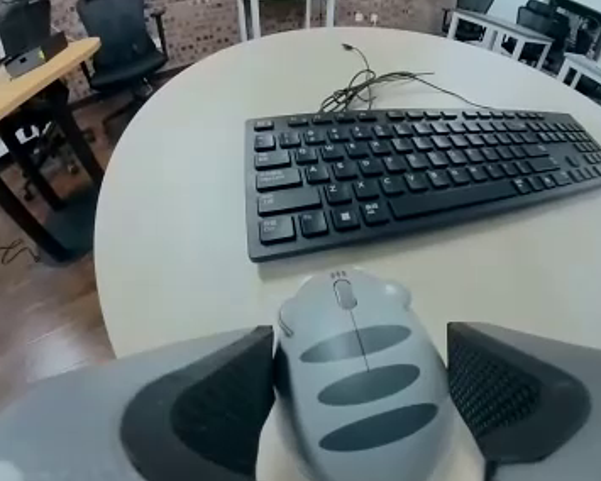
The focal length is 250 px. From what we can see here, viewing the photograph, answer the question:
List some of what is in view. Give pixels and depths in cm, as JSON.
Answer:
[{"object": "keyboard", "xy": [419, 170], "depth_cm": 16.5}, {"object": "mouse", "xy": [356, 381], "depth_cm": 7.6}]

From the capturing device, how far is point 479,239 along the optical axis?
14.7 cm

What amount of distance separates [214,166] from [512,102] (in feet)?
1.421

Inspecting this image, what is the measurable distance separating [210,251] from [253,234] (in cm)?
3.4

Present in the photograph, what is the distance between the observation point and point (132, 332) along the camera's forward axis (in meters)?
0.135

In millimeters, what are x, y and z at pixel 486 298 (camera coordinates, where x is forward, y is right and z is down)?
(125, 107, 39)

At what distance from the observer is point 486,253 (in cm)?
14.1

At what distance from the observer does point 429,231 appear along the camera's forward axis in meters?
0.154

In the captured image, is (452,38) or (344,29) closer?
(344,29)

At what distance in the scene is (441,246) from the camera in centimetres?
14.8

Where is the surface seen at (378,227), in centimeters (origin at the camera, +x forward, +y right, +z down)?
(14.5, 4.6, -0.7)

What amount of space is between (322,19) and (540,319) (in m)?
3.370

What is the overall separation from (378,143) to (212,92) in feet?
0.794

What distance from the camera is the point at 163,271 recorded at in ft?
0.509

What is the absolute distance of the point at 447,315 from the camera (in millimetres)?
124

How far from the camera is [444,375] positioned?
78 millimetres

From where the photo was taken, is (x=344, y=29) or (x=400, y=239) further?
(x=344, y=29)

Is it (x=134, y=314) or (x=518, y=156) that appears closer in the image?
(x=134, y=314)
